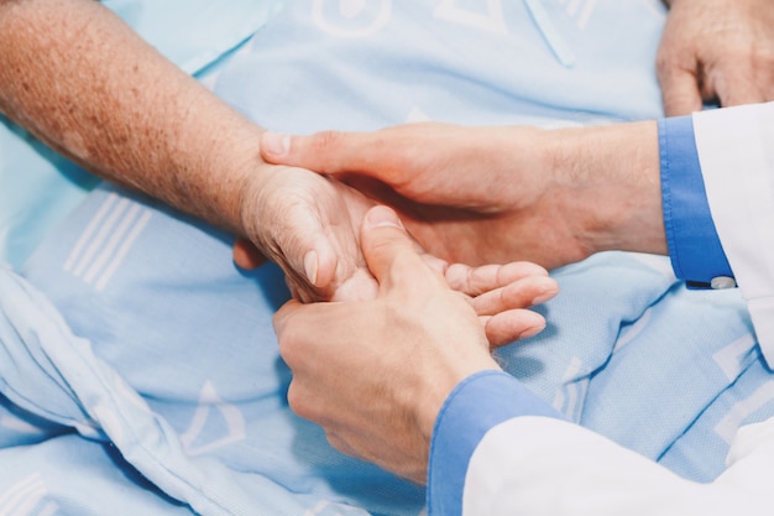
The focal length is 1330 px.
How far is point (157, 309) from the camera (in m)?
0.717
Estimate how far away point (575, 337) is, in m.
0.683
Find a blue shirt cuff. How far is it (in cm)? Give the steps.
Pixel: (688, 208)
Endpoints: (670, 118), (705, 287)
Size in pixels = √((705 − 670)² + (287 − 118)²) = 173 px
Actual size ≈ 9.0 cm
Depth = focal length × actual size ÷ size in pixels = 1330 × 9.0 ÷ 173 = 69.2 cm
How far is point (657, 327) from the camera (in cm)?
69.7
